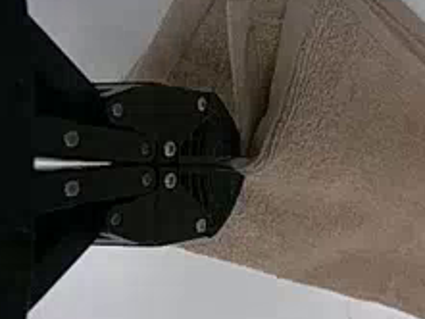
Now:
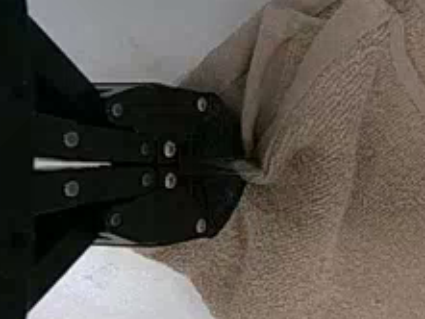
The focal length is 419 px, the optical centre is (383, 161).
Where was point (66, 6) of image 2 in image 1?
[107, 0]
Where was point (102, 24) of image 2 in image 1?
[136, 11]
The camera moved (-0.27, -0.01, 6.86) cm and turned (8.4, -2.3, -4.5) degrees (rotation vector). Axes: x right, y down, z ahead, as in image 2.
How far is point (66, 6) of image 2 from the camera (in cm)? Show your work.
Match in image 1: (107, 0)
Lens distortion: too large to triangulate
Depth ≈ 16.7 cm
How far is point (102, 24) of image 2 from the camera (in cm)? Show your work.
Match in image 1: (136, 11)
Lens distortion: small
Corrected for the turn = (136, 11) rotated by (-8.4, 2.3, 4.5) degrees = (177, 63)
Disparity in x = 177 - 102 = 75 px
Pixels from centre = 177 - 383 = -206 px
Depth = (focal length · move right - pixels from centre · move ahead) / disparity = (419 · (-0.27) - (-206) · 6.86) / 75 = (-113.13 - (-1413.16)) / 75 = 1300.03 / 75 = 17.3 cm
